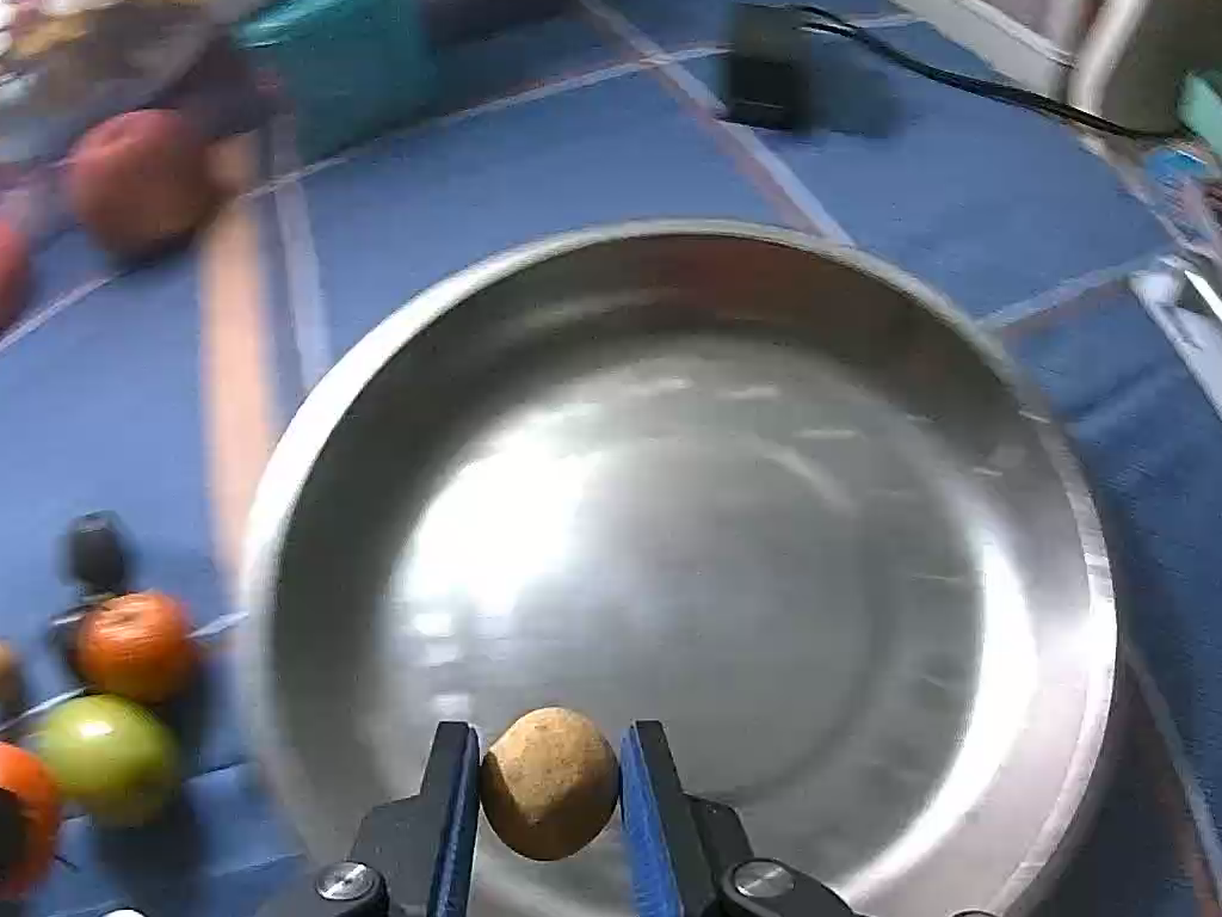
The small brown round fruit @ 551,799 doesn't move, so does the steel bowl @ 1059,477 have to travel farther from the camera or closer to the camera to get to it? Answer: closer
Keeping the steel bowl @ 1059,477 where it is, which way must the small brown round fruit @ 551,799 be moved to reach it, right or left? Answer: right
Is the small brown round fruit @ 551,799 too wide for the jaws at an opening of 0.055 metres? Answer: no
Determine whether the steel bowl @ 1059,477 is down or up from the small brown round fruit @ 551,799 in the image. Answer: up
